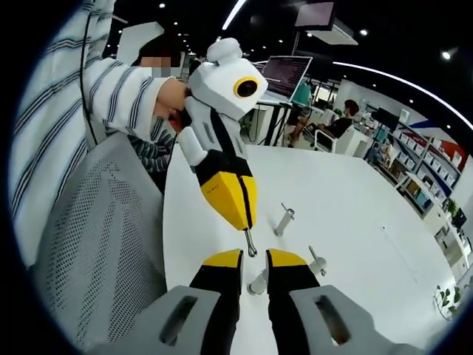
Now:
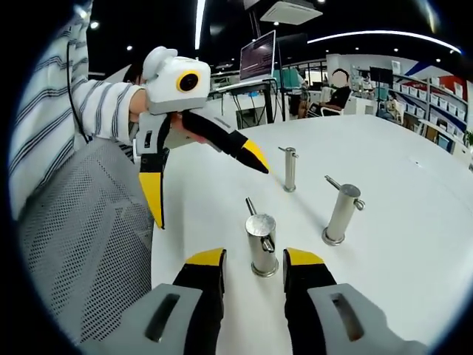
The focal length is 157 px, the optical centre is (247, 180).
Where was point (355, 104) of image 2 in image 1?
[351, 136]
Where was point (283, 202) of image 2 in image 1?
[271, 241]
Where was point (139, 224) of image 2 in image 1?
[146, 231]
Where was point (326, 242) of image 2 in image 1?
hidden
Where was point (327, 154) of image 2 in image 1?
[312, 202]
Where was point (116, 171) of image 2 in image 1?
[128, 174]
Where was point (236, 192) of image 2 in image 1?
hidden
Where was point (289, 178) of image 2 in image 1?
[281, 227]
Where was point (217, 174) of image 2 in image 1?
hidden
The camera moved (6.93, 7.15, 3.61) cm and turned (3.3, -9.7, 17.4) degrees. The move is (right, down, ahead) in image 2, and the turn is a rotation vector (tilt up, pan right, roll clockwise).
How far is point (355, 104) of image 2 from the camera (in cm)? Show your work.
In image 1: (351, 136)
Lens distortion: too large to triangulate
Estimated depth ~ 233.5 cm
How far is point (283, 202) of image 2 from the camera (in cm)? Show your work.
In image 1: (271, 241)
Lens distortion: too large to triangulate
Estimated depth ~ 20.2 cm
